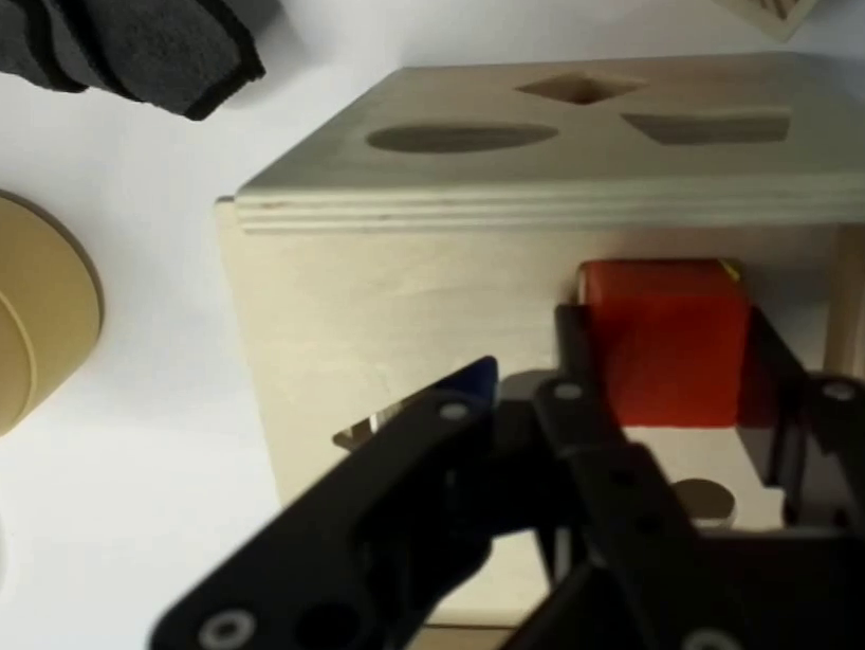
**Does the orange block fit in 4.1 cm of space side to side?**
yes

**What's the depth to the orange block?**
15.6 cm from the camera.

